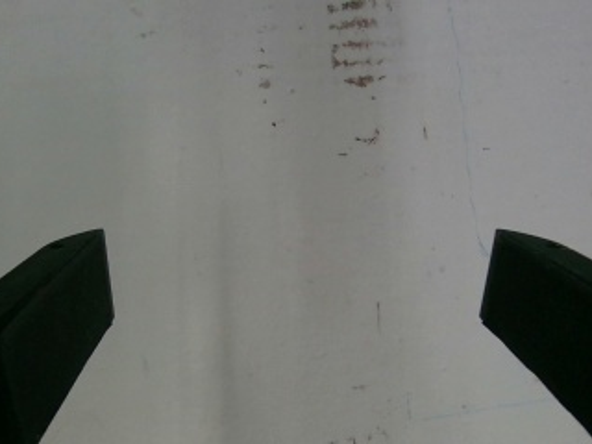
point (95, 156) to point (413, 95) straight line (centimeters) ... 18.0
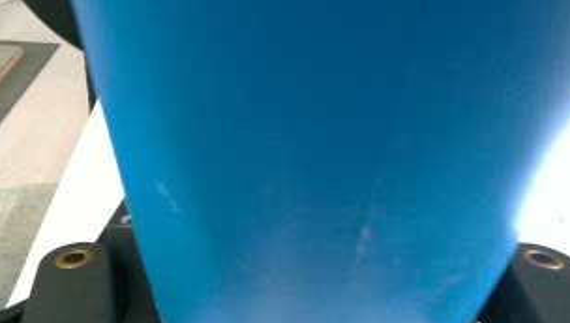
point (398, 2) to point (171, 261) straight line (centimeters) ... 4.5
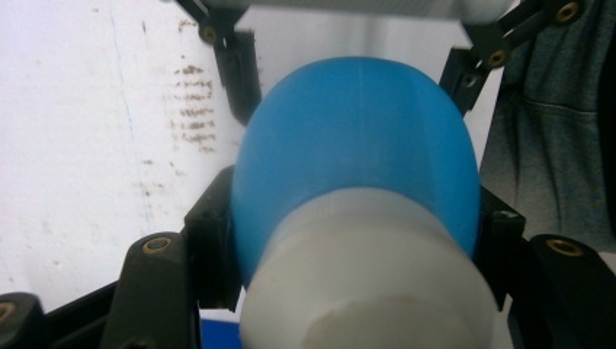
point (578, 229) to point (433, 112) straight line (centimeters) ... 40.6
